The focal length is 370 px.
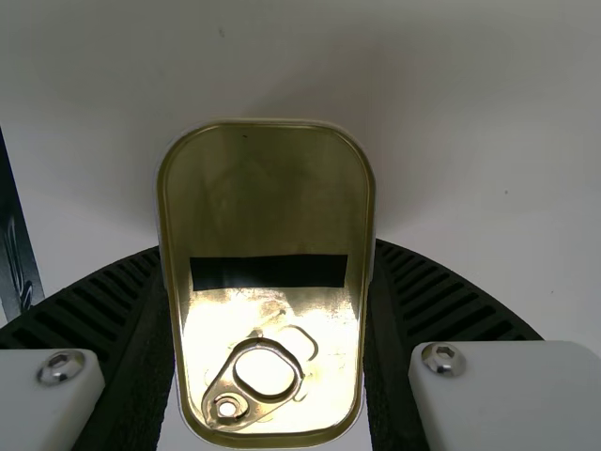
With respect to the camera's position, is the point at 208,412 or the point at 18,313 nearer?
the point at 208,412

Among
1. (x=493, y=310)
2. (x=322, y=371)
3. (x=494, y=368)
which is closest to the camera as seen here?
(x=494, y=368)

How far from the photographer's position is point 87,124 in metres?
0.132

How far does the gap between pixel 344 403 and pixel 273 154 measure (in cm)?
8.3

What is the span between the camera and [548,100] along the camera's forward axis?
132 mm

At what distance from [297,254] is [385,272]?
0.024 meters

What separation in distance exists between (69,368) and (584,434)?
0.262 feet

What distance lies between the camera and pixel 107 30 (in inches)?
4.83

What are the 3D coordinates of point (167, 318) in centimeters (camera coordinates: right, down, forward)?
(-3.4, 2.4, 9.4)

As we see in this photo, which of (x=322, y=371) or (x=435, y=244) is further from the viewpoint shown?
(x=435, y=244)

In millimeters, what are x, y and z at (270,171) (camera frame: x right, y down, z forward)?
(-7, -13, 88)

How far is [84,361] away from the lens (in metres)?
0.063

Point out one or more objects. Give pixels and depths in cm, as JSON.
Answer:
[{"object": "tin", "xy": [273, 188], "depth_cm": 8.9}]

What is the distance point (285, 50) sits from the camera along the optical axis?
0.413ft

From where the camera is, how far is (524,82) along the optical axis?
0.130 m

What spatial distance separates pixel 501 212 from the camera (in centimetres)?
14.6

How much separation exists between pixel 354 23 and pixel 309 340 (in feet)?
0.343

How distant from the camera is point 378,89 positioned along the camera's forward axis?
0.428 ft
